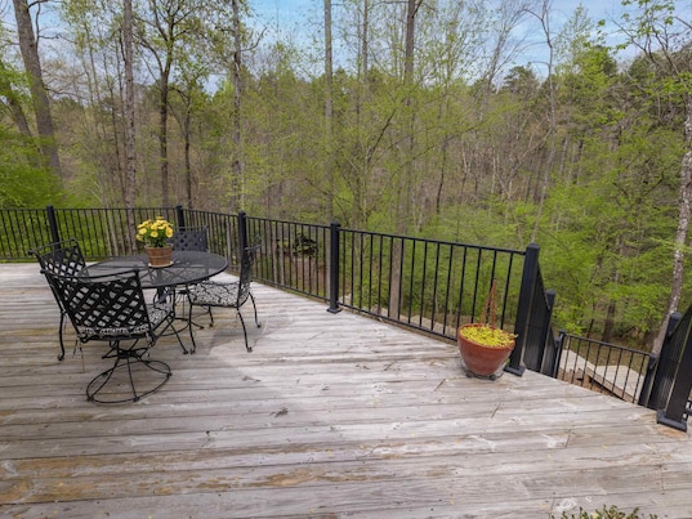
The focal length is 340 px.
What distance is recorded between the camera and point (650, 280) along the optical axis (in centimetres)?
895

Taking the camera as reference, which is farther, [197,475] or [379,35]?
[379,35]

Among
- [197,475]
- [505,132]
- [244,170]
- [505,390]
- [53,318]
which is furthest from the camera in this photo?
[505,132]

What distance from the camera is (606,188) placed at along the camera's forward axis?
888cm

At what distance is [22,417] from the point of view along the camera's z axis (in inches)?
73.1

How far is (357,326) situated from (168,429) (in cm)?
186

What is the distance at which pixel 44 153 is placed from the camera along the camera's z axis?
8.16m

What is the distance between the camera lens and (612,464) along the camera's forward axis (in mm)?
1776

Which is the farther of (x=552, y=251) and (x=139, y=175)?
(x=139, y=175)

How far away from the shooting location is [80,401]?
203cm

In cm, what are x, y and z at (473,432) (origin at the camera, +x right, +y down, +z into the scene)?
(71, 97, 195)

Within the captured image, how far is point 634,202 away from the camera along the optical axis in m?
8.46

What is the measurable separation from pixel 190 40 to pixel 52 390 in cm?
1027

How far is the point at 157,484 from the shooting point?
1.48 meters

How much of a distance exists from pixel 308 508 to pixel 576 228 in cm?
1097

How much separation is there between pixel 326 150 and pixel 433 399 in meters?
6.37

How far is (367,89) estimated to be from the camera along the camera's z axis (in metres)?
7.06

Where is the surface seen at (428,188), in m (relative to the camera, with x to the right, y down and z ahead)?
(2.52, -2.20, 10.84)

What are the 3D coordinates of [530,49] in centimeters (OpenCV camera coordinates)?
(442, -509, 869)

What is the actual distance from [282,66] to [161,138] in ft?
17.6

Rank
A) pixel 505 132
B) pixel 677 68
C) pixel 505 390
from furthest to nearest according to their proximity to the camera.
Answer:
1. pixel 505 132
2. pixel 677 68
3. pixel 505 390

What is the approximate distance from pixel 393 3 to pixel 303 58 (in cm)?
235
